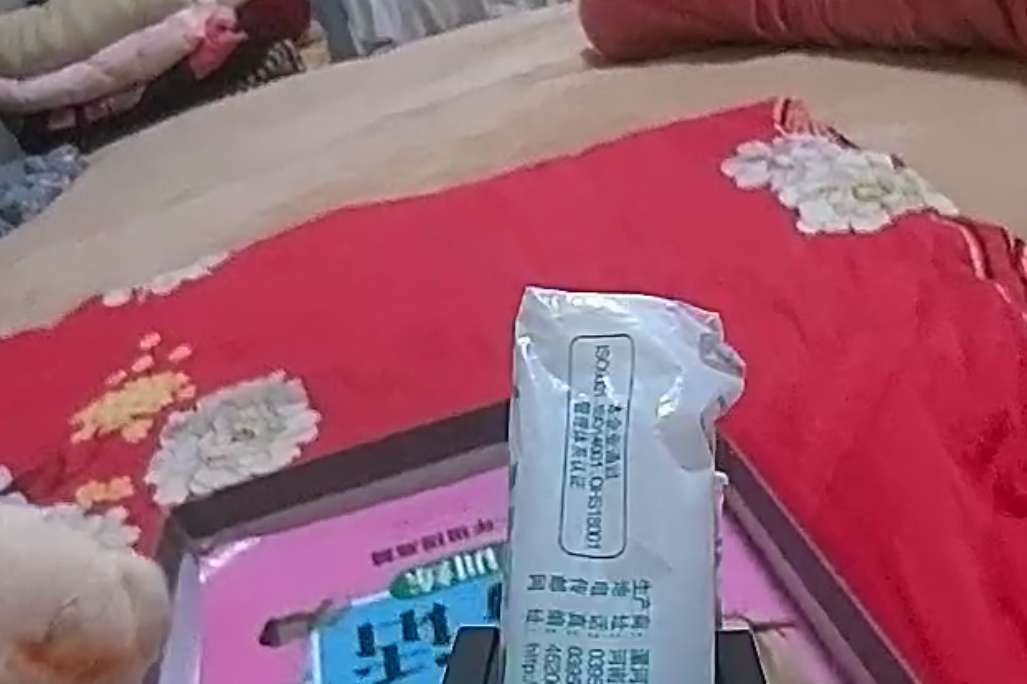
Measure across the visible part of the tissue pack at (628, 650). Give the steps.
Real size ~ 2.2 cm
Endpoints: (501, 643), (715, 655)
Apparent size = sqrt((715 - 501)**2 + (655 - 643)**2) = 214 px
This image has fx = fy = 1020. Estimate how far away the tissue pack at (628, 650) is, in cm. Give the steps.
Depth = focal length * real size / apparent size = 1020 * 2.2 / 214 = 10.5 cm
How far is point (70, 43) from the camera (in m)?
1.756
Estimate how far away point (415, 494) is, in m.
0.429
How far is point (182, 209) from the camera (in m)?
1.066
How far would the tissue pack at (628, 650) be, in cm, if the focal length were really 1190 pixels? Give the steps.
Depth = focal length * real size / apparent size = 1190 * 2.2 / 214 = 12.2 cm
